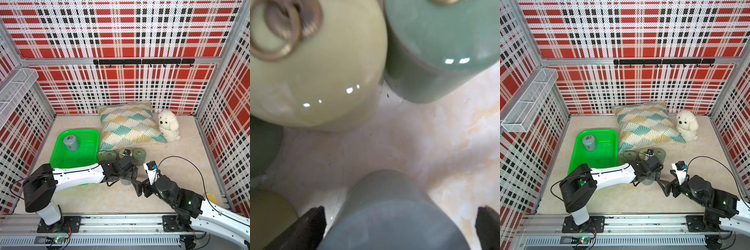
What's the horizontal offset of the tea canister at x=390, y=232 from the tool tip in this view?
0.3 cm left, more or less.

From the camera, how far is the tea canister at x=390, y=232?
Looks like 7.1 cm.

